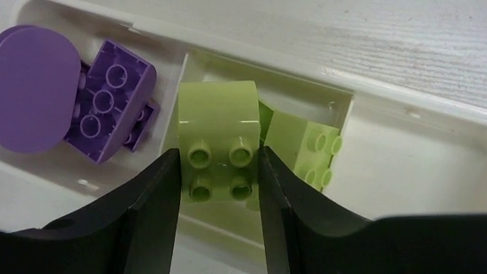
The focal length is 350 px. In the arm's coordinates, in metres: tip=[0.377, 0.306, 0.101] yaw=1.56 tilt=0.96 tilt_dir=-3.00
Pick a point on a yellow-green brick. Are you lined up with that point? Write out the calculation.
Yellow-green brick: pixel (217, 127)
Going straight down, the gripper lands at: (219, 155)
Error right in the image ≈ 0.003 m
Error up in the image ≈ 0.011 m
Image right, in the arm's axes = (cos(yaw), sin(yaw)) = (cos(1.56), sin(1.56)) = (0.011, 1.000)
Image up, in the arm's axes = (-sin(yaw), cos(yaw)) = (-1.000, 0.011)
Move = error right × image right + error up × image up = 0.003 × (0.011, 1.000) + 0.011 × (-1.000, 0.011) = (-0.011, 0.003) m
Target = tip + move = (0.377, 0.306) + (-0.011, 0.003) = (0.366, 0.309) m
Length of the move = √((-0.011)² + 0.003²) = 0.011 m
Lined up (within 0.02 m)? 0.011 < 0.02, so yes
